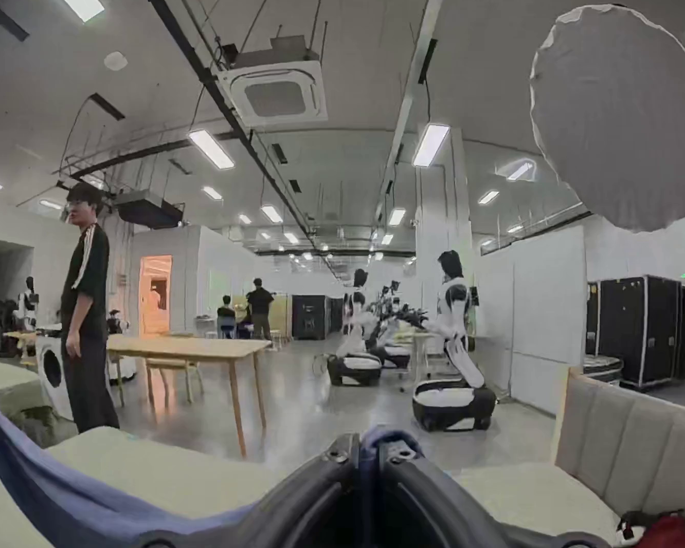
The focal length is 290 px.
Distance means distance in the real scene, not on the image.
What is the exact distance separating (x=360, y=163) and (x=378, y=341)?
15.673ft

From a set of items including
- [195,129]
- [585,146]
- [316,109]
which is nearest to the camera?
[585,146]

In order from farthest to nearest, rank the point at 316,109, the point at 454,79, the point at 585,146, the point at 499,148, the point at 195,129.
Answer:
the point at 499,148 → the point at 454,79 → the point at 195,129 → the point at 316,109 → the point at 585,146

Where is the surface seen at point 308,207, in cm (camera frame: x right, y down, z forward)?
(-109.5, -210.5, 914.5)

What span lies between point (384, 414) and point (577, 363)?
1833 mm

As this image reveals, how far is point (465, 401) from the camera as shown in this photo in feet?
6.569

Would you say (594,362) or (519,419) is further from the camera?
(594,362)

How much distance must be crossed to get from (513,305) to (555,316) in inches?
25.20

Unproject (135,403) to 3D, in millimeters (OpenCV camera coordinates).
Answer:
(-2300, 1294, 2459)

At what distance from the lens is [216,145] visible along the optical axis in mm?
3891

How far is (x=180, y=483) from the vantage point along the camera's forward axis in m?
0.678

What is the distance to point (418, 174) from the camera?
5.925 m

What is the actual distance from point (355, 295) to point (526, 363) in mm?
2178

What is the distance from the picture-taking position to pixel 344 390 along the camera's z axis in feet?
11.253

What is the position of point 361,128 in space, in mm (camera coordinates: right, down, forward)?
(365, -3226, 6001)

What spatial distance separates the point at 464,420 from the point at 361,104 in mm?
5578

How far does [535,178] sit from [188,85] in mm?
8339

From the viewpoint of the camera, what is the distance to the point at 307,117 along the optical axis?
3.164m

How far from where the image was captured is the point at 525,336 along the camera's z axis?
2.524 metres

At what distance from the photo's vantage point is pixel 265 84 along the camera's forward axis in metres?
2.558

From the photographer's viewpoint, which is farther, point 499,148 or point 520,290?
point 499,148

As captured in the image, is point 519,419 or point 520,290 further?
point 520,290

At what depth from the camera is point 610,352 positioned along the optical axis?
261.1 cm
